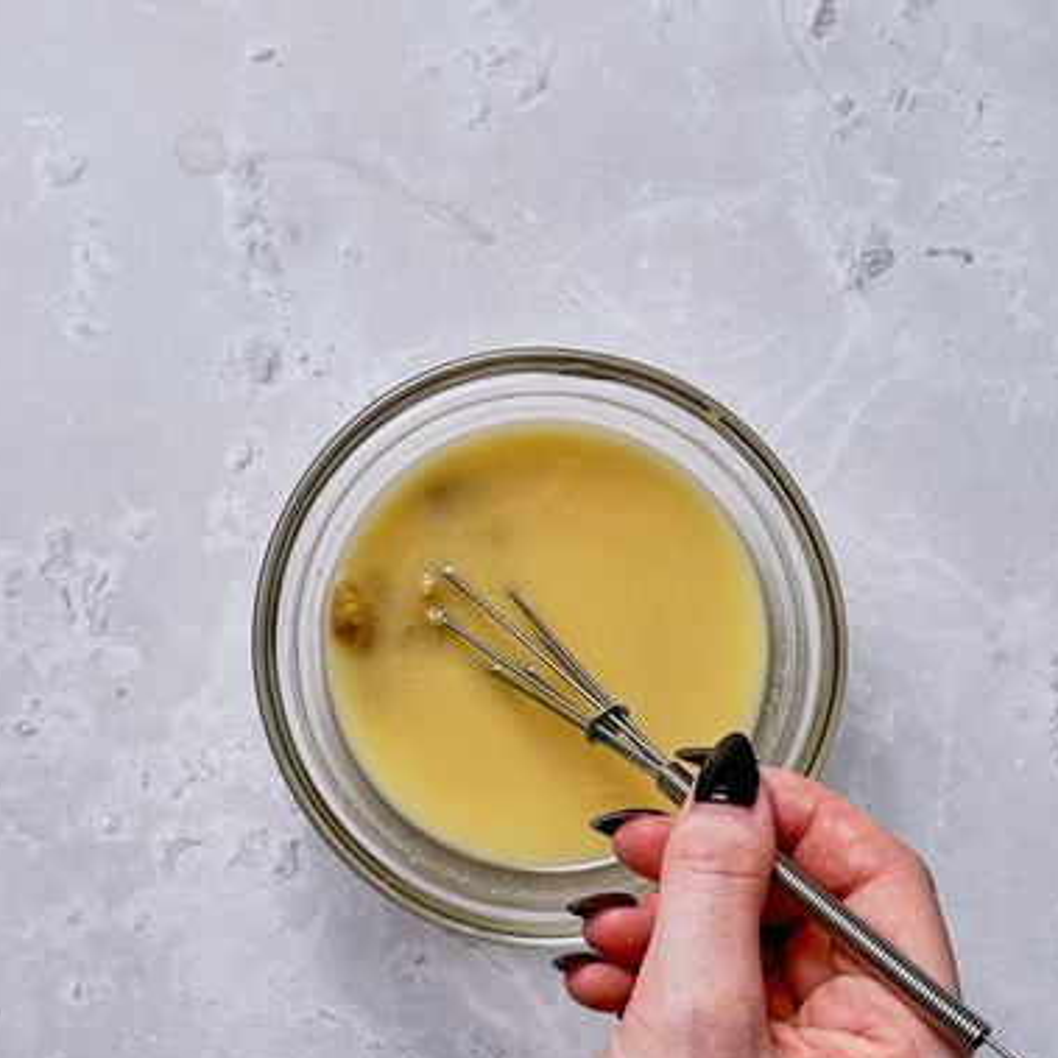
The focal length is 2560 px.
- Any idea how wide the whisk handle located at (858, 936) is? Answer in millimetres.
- About 6 mm across.
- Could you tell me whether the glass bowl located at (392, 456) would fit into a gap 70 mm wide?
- nope
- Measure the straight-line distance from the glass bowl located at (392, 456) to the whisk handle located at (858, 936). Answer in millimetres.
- Somewhere around 144 mm.
